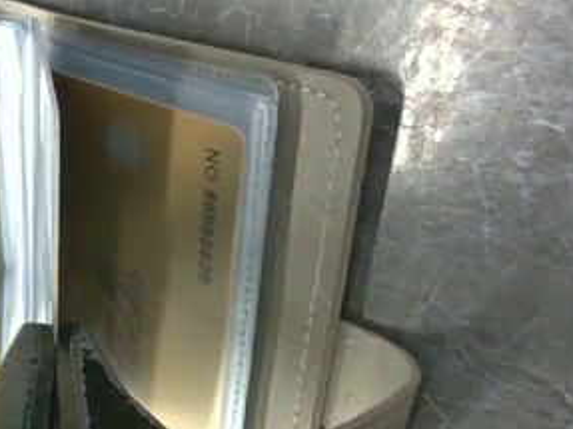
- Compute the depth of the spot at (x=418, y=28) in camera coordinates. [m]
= 0.133
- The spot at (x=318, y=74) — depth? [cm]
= 14.2
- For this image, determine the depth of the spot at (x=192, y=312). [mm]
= 163
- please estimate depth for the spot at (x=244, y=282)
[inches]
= 6.1
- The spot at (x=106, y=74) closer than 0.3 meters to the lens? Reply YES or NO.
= YES
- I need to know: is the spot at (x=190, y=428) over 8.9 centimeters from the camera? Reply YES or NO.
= YES
